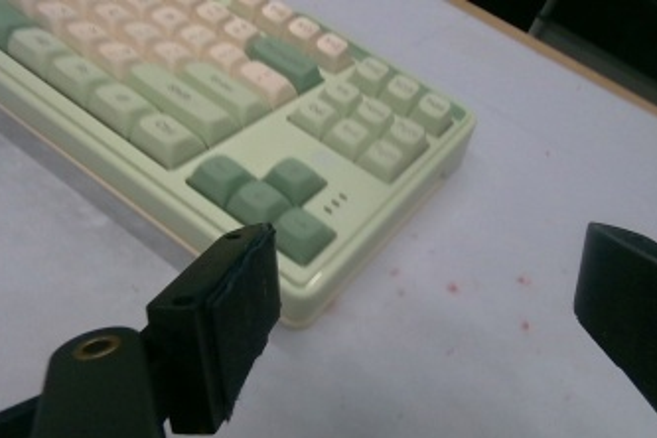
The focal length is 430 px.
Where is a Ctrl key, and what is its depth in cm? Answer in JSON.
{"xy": [162, 139], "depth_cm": 16.1}
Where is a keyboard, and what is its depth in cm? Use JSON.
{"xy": [233, 115], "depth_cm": 18.4}
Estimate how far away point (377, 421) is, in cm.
14.7
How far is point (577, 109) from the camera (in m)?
0.359
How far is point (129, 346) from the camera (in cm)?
6.3
